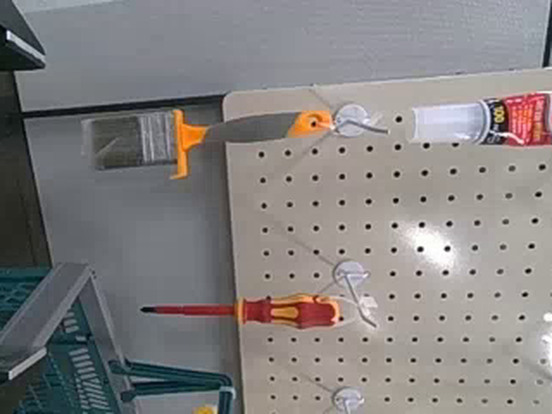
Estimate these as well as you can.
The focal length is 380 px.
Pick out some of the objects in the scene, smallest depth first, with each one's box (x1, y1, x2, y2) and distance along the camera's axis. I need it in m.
1. red yellow screwdriver: [141, 293, 343, 329]; 0.359 m
2. white pegboard hook: [331, 104, 390, 138]; 0.381 m
3. white pegboard hook: [333, 260, 378, 328]; 0.436 m

